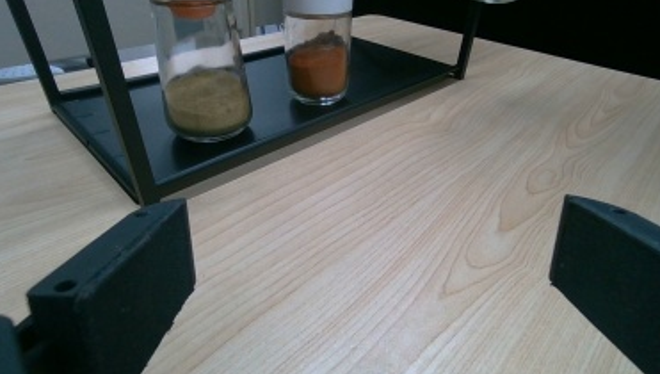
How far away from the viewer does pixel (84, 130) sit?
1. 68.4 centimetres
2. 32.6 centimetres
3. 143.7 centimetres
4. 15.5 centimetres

2

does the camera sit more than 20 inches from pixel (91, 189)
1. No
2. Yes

1

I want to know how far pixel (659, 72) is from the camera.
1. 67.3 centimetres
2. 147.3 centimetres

1

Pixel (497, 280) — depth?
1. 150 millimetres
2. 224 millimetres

2

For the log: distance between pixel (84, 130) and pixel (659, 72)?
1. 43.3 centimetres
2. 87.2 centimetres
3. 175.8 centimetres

2

